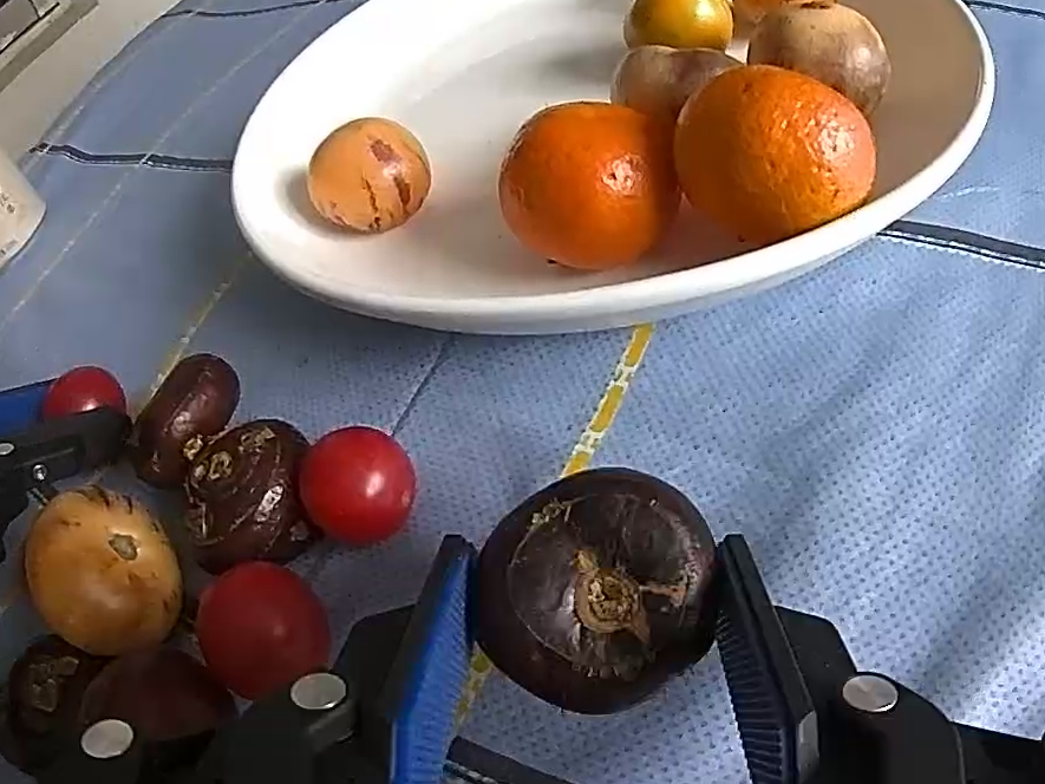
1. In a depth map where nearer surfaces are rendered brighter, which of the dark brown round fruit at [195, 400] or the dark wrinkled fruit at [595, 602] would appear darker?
the dark brown round fruit
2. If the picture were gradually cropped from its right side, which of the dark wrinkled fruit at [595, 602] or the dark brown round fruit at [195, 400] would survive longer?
the dark brown round fruit
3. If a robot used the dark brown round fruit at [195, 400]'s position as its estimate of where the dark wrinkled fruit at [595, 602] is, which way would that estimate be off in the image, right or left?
left
